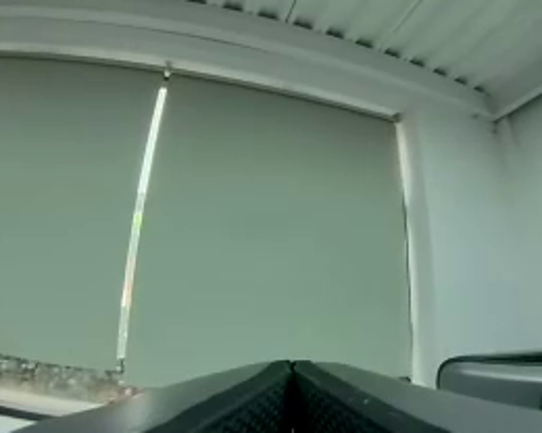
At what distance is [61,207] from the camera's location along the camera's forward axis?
173.0 cm

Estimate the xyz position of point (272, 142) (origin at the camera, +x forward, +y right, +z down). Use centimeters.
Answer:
(223.3, 0.5, -53.4)

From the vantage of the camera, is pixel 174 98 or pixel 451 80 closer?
pixel 174 98

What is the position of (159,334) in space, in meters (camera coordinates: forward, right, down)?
(1.715, -0.643, 0.677)

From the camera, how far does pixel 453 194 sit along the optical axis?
92.55 inches

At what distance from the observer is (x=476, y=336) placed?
6.803 ft

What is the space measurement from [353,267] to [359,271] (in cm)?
5.6

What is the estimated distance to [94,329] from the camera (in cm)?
162.2

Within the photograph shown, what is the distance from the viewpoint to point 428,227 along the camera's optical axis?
7.225 ft

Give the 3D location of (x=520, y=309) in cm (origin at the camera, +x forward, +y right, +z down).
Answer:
(228.0, 219.1, 83.9)

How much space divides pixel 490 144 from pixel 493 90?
55.8 cm

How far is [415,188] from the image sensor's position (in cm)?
237.4

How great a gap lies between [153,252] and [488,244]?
259.8 centimetres

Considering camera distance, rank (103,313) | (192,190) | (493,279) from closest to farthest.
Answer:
(103,313) < (192,190) < (493,279)

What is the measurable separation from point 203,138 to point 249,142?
12.56 inches

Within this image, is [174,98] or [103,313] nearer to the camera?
[103,313]

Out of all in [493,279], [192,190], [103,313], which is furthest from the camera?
[493,279]

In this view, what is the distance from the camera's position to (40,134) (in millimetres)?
1791

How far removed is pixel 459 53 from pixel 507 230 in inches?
64.98

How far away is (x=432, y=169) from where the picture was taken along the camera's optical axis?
2.35 meters

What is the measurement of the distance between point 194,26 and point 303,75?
0.88 m

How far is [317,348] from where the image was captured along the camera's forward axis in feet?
6.36

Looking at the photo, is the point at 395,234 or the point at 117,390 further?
the point at 395,234
